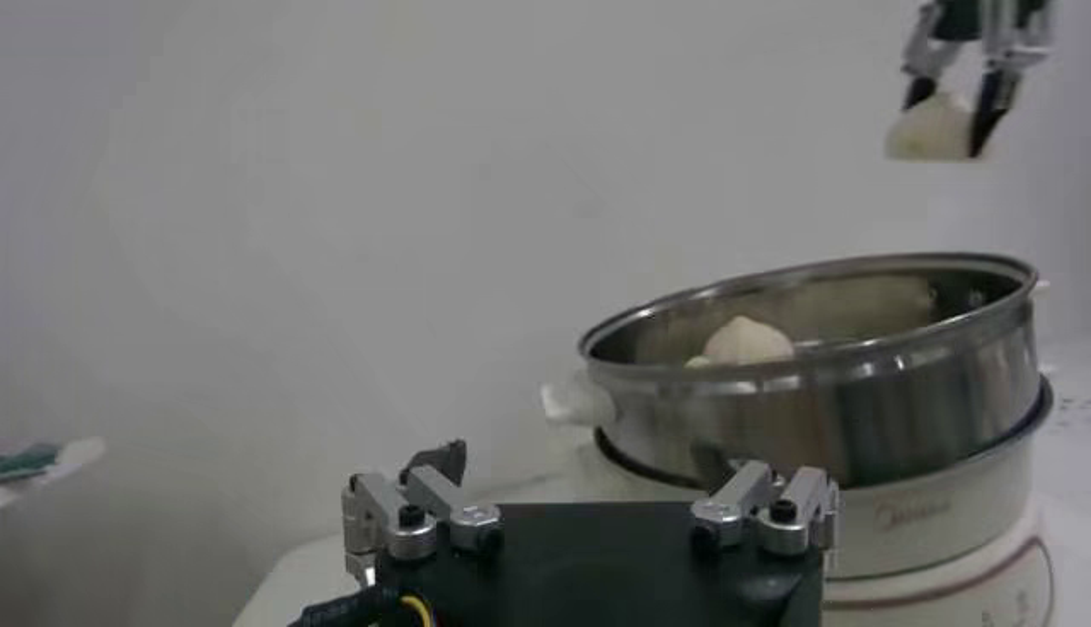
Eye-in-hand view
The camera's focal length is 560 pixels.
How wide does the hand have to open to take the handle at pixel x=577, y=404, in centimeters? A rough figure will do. 4 cm
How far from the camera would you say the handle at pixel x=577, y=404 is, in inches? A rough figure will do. 15 in
